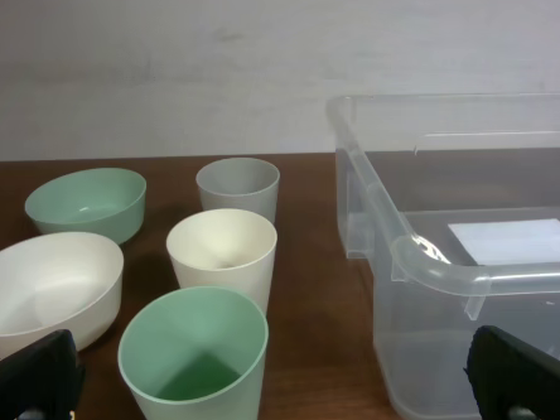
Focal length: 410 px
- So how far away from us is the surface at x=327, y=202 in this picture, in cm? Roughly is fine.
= 50
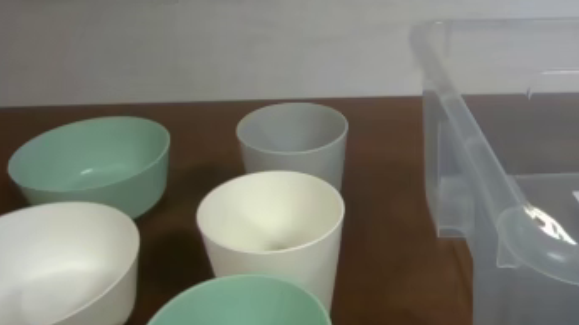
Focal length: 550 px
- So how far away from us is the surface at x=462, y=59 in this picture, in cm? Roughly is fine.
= 39
